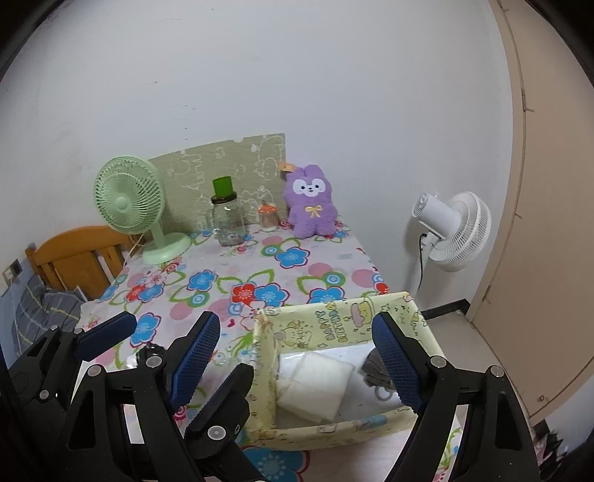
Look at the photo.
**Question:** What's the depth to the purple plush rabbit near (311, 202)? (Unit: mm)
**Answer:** 603 mm

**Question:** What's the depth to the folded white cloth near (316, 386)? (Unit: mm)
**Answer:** 236 mm

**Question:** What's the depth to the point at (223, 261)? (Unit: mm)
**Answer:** 557 mm

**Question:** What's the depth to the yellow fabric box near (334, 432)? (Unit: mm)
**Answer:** 137 mm

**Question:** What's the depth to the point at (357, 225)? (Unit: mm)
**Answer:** 793 mm

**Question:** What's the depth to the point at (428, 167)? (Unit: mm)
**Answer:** 697 mm

